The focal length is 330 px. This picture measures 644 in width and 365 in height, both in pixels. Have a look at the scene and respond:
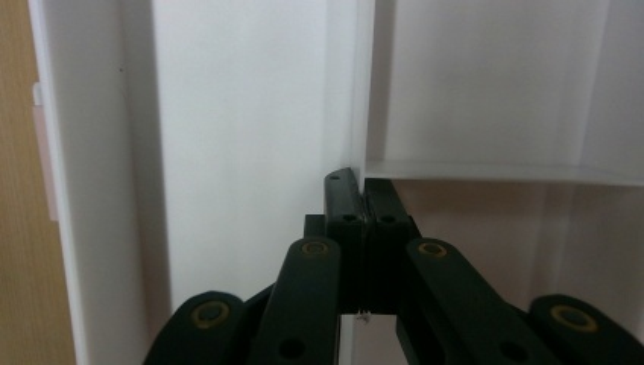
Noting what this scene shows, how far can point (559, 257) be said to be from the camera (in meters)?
0.139

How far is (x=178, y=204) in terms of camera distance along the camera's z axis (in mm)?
133

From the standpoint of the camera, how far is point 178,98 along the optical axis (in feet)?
0.400

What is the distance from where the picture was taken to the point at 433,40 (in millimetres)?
126

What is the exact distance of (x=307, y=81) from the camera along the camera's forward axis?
127 mm

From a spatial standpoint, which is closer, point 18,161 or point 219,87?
point 219,87

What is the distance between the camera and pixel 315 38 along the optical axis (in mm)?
122

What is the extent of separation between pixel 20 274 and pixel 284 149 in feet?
0.786

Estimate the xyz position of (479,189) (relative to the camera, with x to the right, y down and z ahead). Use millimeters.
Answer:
(63, 3, 131)

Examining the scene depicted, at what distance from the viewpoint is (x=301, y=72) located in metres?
0.127

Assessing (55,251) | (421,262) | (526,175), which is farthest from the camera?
(55,251)

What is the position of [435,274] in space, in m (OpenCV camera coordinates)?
(0.022, 0.018, 0.064)

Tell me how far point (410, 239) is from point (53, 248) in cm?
26.2

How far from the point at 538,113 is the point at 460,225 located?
5.3 centimetres

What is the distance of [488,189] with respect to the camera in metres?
0.131

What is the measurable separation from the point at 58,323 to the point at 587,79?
0.350 meters

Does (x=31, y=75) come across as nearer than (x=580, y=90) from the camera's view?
No
